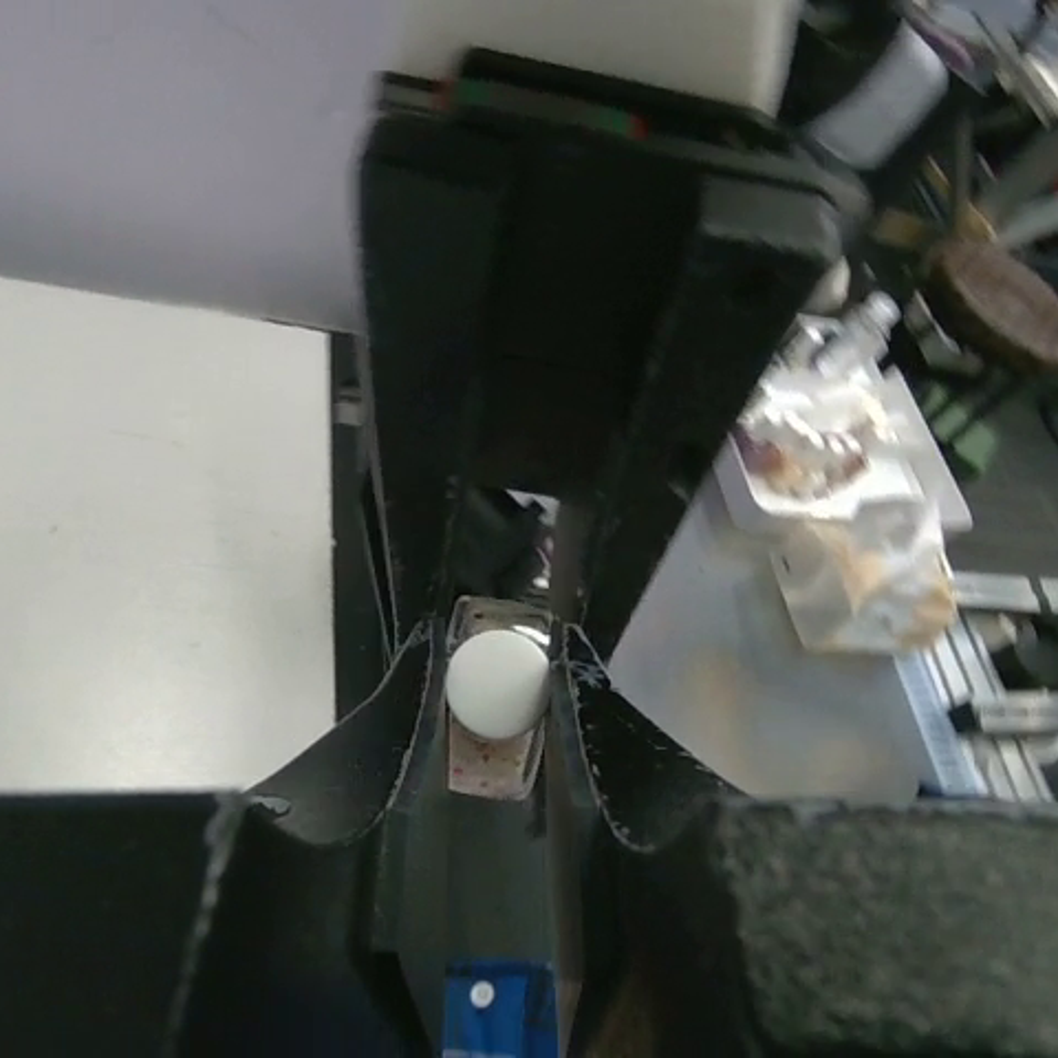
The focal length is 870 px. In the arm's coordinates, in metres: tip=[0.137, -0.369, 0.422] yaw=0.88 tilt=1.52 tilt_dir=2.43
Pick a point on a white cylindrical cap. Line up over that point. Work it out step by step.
White cylindrical cap: at (494, 684)
Going straight down, the gripper lands at: (225, 993)
Gap right in the image ~ -0.006 m, ignoring height (the point only appears right of the landing spot because of the viewpoint)
Gap up in the image ~ -0.016 m, ignoring height (the point only appears above the landing spot because of the viewpoint)
Image right, in the arm's axes = (cos(yaw), sin(yaw)) = (cos(0.88), sin(0.88)) = (0.637, 0.771)
Image up, in the arm's axes = (-sin(yaw), cos(yaw)) = (-0.771, 0.637)
Move = gap right * image right + gap up * image up = -0.006 * (0.637, 0.771) + (-0.016) * (-0.771, 0.637) = (0.009, -0.015) m
New position = tip + move = (0.137, -0.369) + (0.009, -0.015) = (0.146, -0.384) m
Length of the move = sqrt(0.009**2 + (-0.015)**2) = 0.017 m
Lined up before the move (within 0.02 m)? 0.017 < 0.02, so yes
